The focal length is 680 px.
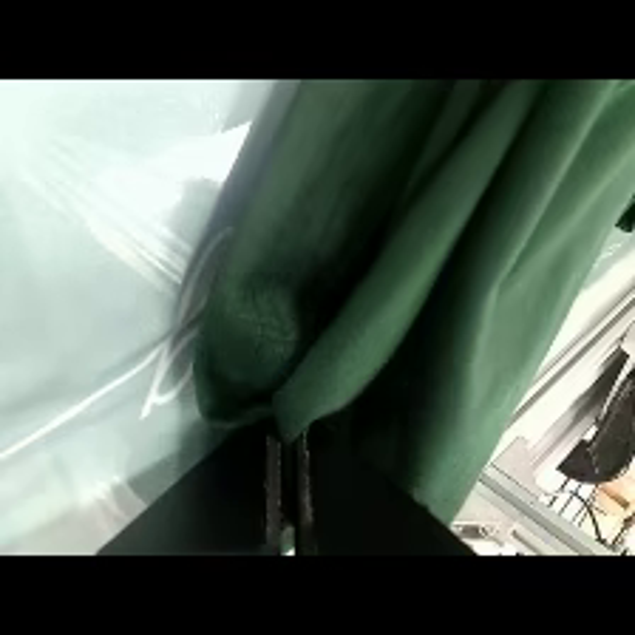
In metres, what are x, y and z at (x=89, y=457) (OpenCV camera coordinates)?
(-0.045, 0.028, 0.147)

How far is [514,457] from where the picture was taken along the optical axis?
36.5 centimetres

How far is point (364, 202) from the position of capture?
6.08 inches

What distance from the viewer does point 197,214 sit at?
0.437ft

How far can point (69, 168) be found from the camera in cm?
10.8

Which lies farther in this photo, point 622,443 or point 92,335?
point 622,443

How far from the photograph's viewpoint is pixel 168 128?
0.387ft

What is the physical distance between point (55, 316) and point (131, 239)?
0.019 m

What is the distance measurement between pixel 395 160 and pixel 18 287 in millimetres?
86

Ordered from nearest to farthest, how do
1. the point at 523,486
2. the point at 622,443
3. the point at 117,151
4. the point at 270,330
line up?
the point at 117,151 < the point at 270,330 < the point at 523,486 < the point at 622,443

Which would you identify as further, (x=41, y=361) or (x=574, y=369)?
(x=574, y=369)

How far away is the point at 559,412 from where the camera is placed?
0.504 metres

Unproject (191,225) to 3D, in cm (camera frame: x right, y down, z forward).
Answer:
(-2.0, -2.0, 13.3)

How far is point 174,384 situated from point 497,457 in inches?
9.93

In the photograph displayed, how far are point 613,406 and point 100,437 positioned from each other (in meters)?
0.499

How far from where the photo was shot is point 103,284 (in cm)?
12.5

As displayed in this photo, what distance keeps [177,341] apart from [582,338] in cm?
34.5

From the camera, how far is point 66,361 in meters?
0.128

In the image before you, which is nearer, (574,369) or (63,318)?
(63,318)

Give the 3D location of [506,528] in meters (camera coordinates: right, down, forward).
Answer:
(0.103, 0.099, 0.335)

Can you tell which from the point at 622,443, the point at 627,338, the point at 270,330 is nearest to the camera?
the point at 270,330

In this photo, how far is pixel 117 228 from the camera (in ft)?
0.397

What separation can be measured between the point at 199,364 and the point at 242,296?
0.019 meters
